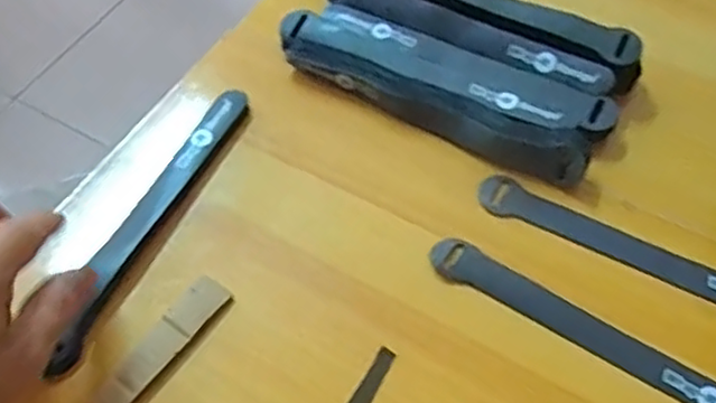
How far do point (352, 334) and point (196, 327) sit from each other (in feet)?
0.268

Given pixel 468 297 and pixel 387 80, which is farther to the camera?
pixel 387 80

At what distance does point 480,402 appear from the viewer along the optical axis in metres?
0.357

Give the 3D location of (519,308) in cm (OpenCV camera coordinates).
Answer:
(8.6, 5.7, 39.0)

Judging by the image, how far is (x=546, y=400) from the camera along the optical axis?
0.356 meters

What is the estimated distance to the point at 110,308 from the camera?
0.382 metres

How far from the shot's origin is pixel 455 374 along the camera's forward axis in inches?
14.41

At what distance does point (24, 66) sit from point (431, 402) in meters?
1.379

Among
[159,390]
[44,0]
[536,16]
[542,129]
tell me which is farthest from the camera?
[44,0]

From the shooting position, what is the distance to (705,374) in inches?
14.58

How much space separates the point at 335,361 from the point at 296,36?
22.3cm

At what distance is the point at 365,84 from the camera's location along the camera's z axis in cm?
46.3

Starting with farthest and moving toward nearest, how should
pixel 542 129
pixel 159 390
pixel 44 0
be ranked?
1. pixel 44 0
2. pixel 542 129
3. pixel 159 390

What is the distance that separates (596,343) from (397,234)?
12.1cm

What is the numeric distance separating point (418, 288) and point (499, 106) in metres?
0.128

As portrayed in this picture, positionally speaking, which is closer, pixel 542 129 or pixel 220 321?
pixel 220 321

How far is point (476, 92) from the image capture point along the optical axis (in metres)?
0.453

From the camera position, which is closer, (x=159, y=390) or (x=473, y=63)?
(x=159, y=390)

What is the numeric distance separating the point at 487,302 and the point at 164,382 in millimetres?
173

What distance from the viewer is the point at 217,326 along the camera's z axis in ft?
1.250

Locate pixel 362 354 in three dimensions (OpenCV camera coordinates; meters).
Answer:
(0.002, 0.079, 0.375)

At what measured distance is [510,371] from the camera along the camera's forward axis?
36.6 cm

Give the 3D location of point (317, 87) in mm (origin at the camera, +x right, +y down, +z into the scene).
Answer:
(-27, -75, 482)
